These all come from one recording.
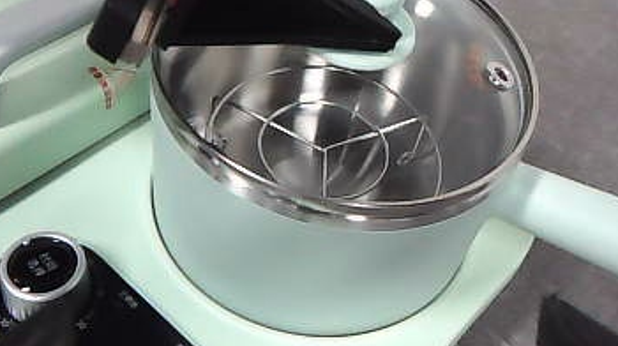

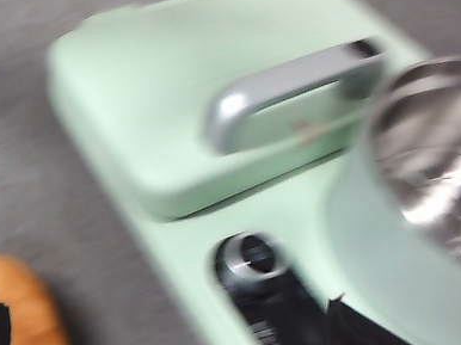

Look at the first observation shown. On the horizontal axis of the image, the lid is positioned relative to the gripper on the right.
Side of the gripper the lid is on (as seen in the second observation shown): left
